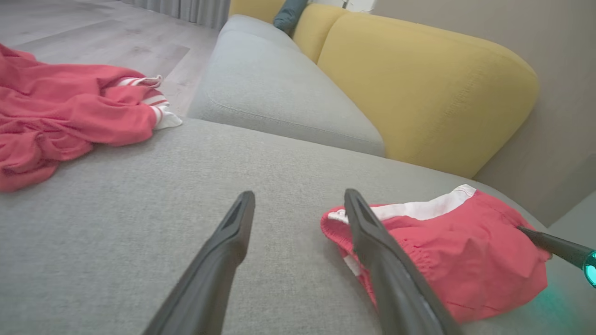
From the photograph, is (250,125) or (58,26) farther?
(58,26)

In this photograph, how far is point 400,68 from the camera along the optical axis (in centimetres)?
76.5

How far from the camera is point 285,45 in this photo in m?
1.40

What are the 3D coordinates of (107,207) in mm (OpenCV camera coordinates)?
(-160, 25, 187)

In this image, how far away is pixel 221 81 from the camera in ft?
1.94

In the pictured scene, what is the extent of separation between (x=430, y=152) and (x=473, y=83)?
7.92 inches

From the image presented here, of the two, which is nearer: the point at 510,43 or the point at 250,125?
the point at 250,125

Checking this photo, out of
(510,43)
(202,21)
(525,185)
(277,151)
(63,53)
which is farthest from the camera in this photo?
(202,21)

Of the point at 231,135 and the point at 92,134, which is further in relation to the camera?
the point at 231,135

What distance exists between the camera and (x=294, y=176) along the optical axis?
1.001ft

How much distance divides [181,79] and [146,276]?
1551 millimetres

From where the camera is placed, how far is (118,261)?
158mm

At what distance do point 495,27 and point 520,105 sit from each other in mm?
415

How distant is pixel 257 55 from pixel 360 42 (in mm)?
491

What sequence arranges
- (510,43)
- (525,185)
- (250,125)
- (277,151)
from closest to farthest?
1. (277,151)
2. (250,125)
3. (525,185)
4. (510,43)

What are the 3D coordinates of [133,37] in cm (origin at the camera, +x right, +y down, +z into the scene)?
(-130.0, -111.0, 173.2)

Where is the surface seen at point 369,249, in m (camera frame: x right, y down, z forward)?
(0.025, 0.026, 0.080)

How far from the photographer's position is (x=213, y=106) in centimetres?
52.3

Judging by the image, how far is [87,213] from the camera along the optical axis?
177 mm

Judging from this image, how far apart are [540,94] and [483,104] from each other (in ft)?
0.87

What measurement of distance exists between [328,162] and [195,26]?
342.7 cm

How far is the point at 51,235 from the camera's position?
6.15 inches

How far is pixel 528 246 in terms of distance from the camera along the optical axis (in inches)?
9.48
